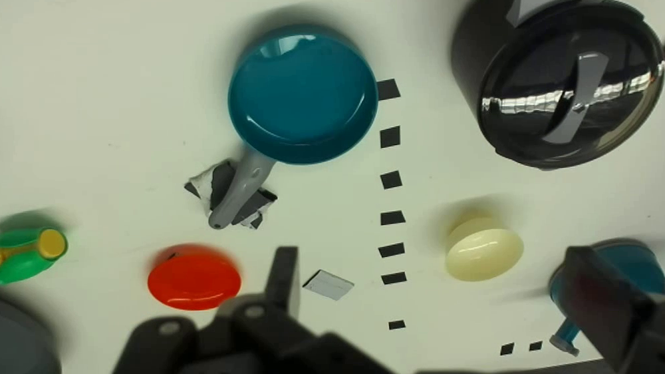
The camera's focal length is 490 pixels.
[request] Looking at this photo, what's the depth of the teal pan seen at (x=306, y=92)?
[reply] 39.2 cm.
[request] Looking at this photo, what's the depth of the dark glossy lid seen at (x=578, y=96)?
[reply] 30.6 cm.
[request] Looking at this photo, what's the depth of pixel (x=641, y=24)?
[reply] 29.4 cm.
